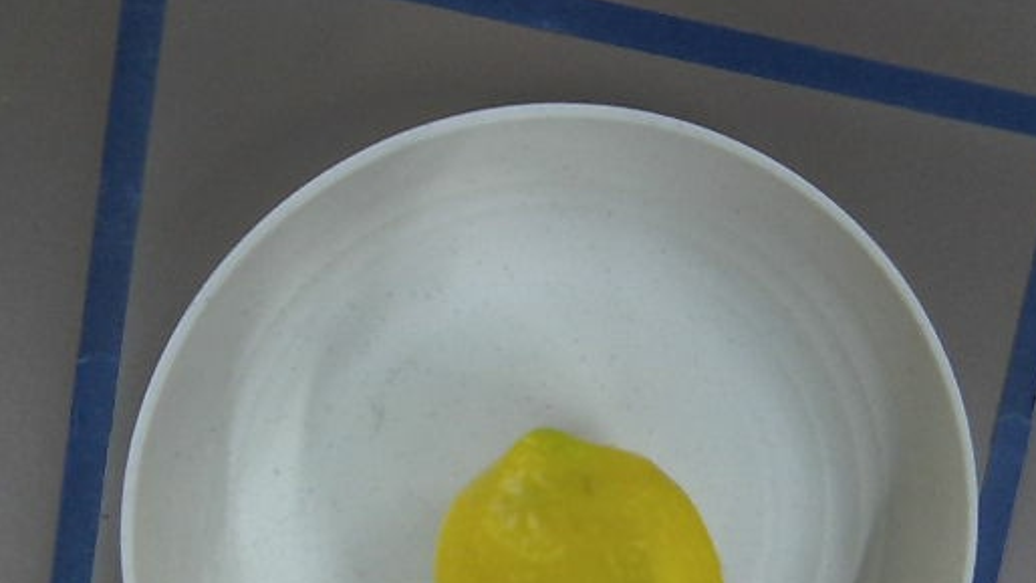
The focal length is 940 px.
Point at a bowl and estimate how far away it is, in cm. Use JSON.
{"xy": [615, 275], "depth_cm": 22.9}
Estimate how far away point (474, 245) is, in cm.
22.4
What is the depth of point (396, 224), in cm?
21.7
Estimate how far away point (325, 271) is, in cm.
21.8
